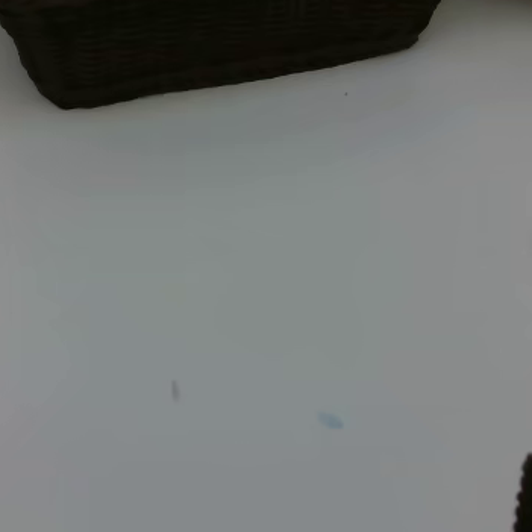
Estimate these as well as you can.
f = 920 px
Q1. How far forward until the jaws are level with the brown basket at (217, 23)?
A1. 39.9 cm

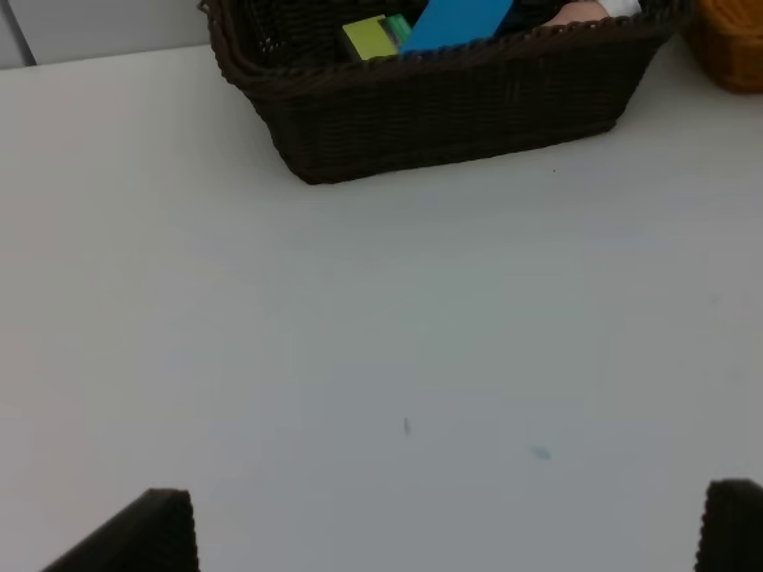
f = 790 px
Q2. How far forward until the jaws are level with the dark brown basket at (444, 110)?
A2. 39.9 cm

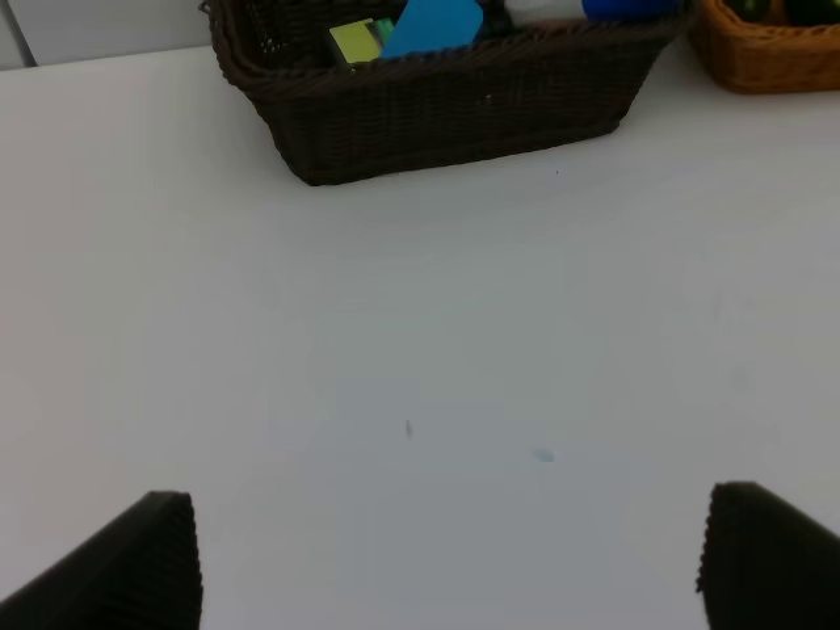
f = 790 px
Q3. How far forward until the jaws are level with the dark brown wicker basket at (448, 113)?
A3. 40.1 cm

